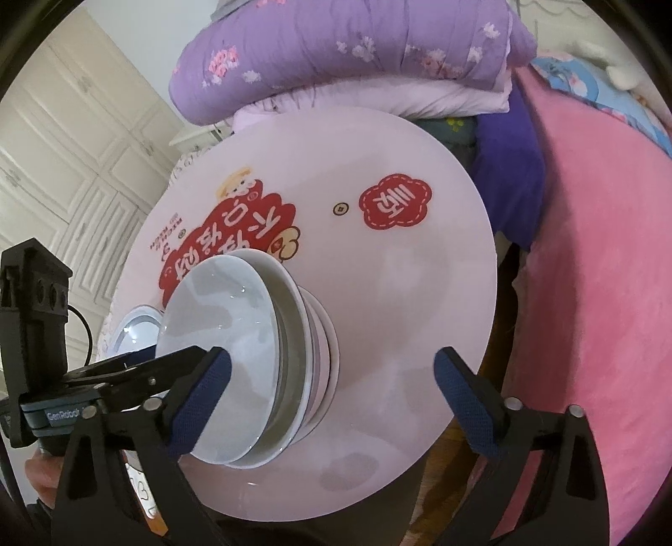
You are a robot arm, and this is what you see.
Q1. Where in the image can you see a plate?
A1. [135, 332]

Q2. Tell me how far into the scene pixel [188, 183] sits, measured from the camera. Use cm.
A2. 42.4 cm.

Q3. Is there a folded purple quilt in view? Write 1 for yes and 0 for no.
A3. 1

